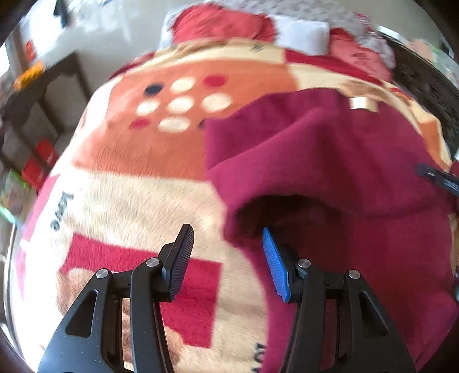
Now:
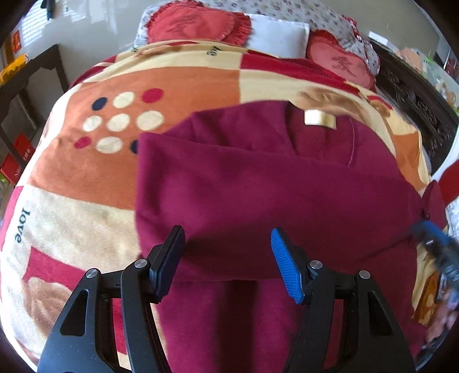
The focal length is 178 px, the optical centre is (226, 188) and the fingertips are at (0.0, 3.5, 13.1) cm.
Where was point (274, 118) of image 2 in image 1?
[330, 102]
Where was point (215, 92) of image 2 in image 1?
[275, 80]
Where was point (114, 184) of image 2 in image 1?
[187, 159]
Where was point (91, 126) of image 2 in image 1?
[147, 109]
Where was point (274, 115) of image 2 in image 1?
[329, 100]
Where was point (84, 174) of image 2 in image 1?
[148, 151]
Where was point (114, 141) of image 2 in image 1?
[178, 121]
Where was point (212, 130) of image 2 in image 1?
[282, 110]
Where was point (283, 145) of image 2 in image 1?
[341, 124]
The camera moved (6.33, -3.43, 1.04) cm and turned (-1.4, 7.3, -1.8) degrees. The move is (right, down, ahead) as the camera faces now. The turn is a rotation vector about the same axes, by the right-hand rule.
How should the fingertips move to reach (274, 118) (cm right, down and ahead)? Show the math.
In image 1: (330, 102)
Lens distortion: too large to triangulate
Depth ~ 19.6 cm
Right of the camera ~ 5.8 cm
Down from the camera ~ -8.4 cm
From the fingertips = (right, down, depth) - fingertips = (5.8, -8.4, 19.6) - (0.0, 3.5, 13.1) = (5.8, -11.9, 6.5) cm
Between the fingers? no
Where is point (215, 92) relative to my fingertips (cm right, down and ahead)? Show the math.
In image 1: (275, 80)
Lens distortion: too large to triangulate
Depth ~ 21.4 cm
Right of the camera ~ -1.6 cm
Down from the camera ~ -12.9 cm
From the fingertips = (right, down, depth) - fingertips = (-1.6, -12.9, 21.4) - (0.0, 3.5, 13.1) = (-1.6, -16.4, 8.3) cm
Between the fingers? no
